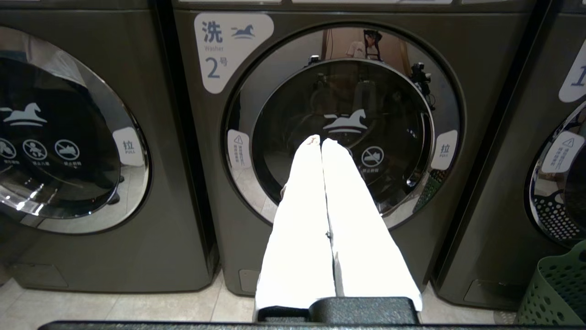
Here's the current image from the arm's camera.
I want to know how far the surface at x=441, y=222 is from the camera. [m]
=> 0.806 m
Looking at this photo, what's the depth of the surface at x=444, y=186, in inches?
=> 29.1 in
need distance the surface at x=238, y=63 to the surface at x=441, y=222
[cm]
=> 64.9 cm
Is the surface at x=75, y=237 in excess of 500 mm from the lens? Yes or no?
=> yes
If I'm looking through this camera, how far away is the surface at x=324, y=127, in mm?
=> 666 mm
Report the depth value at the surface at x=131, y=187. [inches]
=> 30.1 in
